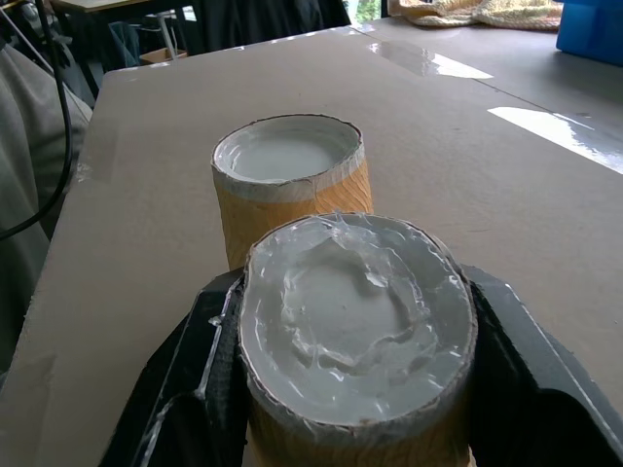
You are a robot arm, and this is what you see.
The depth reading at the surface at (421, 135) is 29.8 cm.
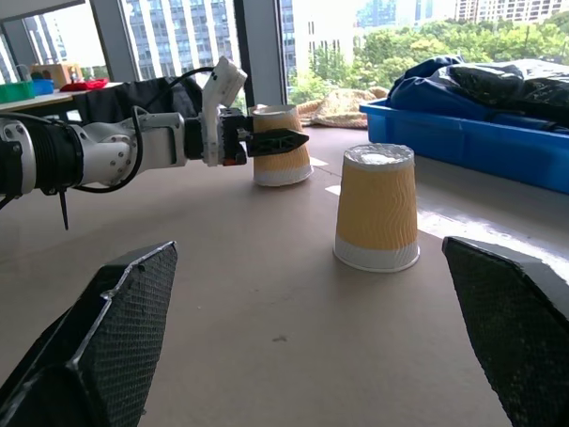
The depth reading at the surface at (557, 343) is 6.3 cm.
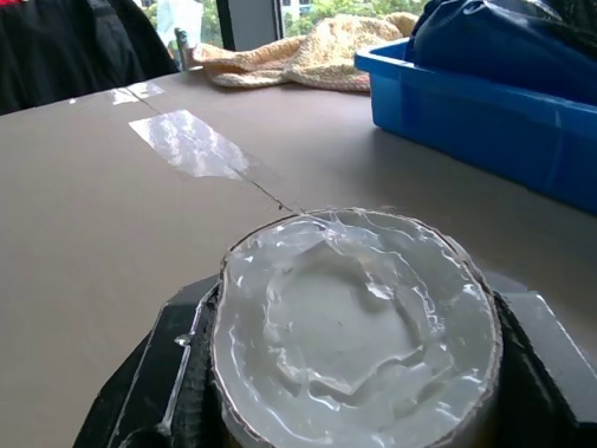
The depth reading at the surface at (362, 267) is 8.0 cm.
